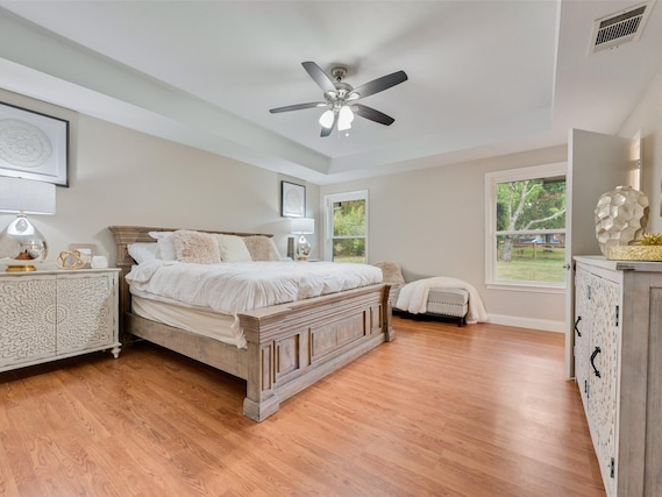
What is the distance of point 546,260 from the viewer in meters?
4.09

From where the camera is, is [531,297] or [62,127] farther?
[531,297]

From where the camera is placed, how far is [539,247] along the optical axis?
4134 mm

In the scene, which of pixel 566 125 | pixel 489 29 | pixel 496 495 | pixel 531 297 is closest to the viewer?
pixel 496 495

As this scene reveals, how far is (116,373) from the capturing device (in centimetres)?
251

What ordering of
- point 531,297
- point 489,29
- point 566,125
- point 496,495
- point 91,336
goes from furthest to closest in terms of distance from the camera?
1. point 531,297
2. point 566,125
3. point 91,336
4. point 489,29
5. point 496,495

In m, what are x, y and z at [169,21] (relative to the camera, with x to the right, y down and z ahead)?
(-1.16, -1.62, 2.09)

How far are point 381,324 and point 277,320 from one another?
1764mm

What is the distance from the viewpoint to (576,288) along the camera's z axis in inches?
89.9

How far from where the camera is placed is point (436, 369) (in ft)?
8.71

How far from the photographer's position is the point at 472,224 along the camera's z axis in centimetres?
450

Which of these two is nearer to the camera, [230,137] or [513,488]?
[513,488]

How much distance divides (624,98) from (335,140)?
3.06 meters

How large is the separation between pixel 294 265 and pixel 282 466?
209 centimetres

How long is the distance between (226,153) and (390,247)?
10.1ft

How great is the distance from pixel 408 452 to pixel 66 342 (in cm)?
287

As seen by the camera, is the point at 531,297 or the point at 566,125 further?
the point at 531,297

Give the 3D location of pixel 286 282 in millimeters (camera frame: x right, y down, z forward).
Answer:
(-340, 254, 2241)

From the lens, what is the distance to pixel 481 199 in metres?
4.44

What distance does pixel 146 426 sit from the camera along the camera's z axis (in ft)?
5.71

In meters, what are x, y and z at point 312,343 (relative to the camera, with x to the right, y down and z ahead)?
(-0.15, 0.75, 2.36)

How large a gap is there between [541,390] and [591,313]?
0.99 meters

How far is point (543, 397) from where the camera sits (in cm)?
218
